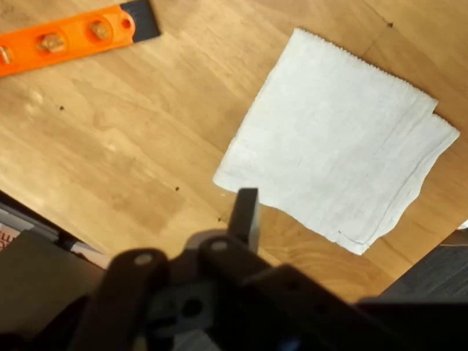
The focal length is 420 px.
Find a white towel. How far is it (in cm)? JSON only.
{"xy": [339, 143], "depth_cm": 48.1}
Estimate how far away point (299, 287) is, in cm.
9.0
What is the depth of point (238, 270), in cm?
10.3
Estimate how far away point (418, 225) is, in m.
0.525
